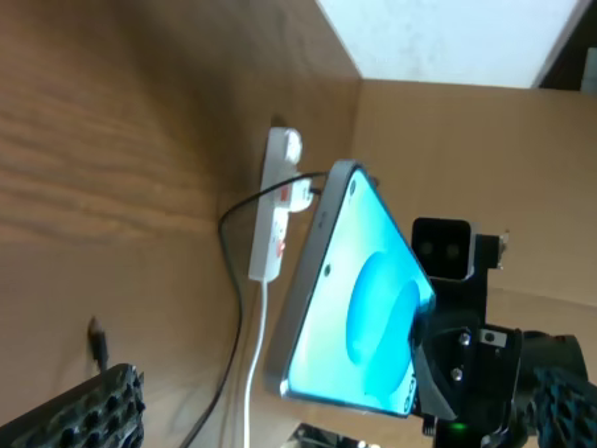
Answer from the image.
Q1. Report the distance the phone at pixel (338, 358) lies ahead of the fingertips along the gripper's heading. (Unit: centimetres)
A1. 2.9

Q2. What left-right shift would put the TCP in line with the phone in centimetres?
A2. 0.1 right

